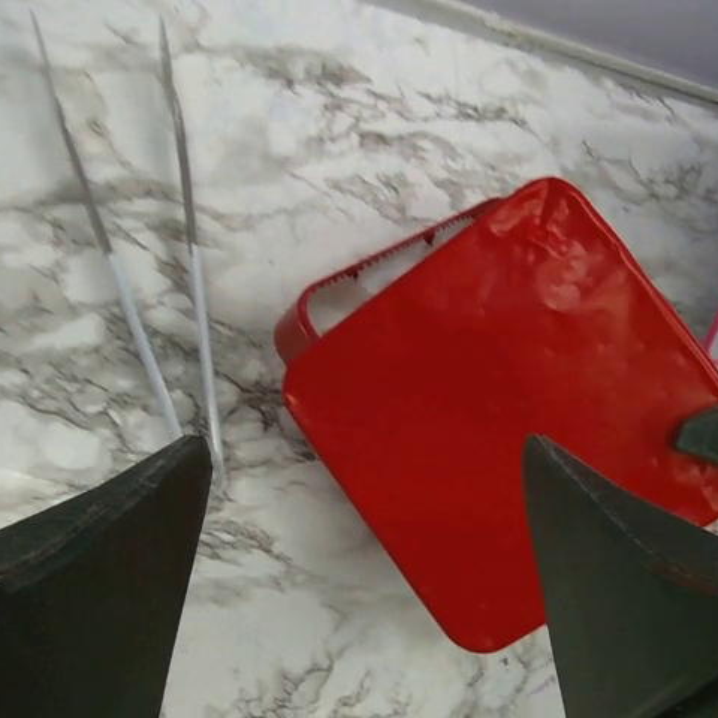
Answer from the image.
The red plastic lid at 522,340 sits 17.7 cm from the gripper's fingertips.
